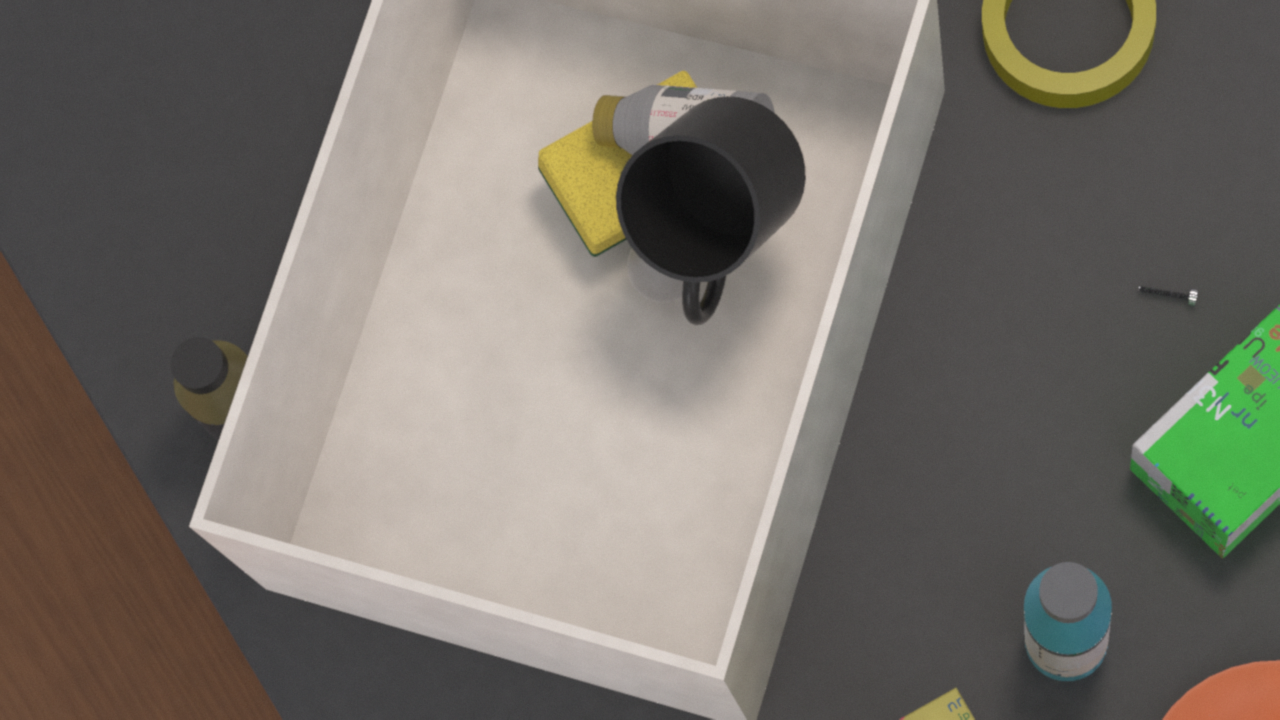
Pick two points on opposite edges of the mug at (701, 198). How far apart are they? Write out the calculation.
Physical size ≈ 10.9 cm
Opposite edges: (649, 264), (771, 111)
Apparent size = √((771 − 649)² + (264 − 111)²) = 196 px
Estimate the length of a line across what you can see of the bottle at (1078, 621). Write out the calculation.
Physical size ≈ 4.5 cm
Opposite edges: (1024, 621), (1110, 621)
Apparent size = 1110 − 1024 = 86 px
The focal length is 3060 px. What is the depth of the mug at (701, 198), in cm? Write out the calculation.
Distance = focal length × physical size ÷ apparent size = 3060 × 10.9 ÷ 196 = 170.2 cm
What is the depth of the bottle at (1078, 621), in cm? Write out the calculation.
Distance = focal length × physical size ÷ apparent size = 3060 × 4.5 ÷ 86 = 160.1 cm
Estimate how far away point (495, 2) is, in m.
1.881
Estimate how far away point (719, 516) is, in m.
1.776
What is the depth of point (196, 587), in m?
2.479
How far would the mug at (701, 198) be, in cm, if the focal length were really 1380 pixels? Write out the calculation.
Distance = focal length × physical size ÷ apparent size = 1380 × 10.9 ÷ 196 = 76.7 cm
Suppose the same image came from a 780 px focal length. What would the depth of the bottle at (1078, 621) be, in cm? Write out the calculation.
Distance = focal length × physical size ÷ apparent size = 780 × 4.5 ÷ 86 = 40.8 cm
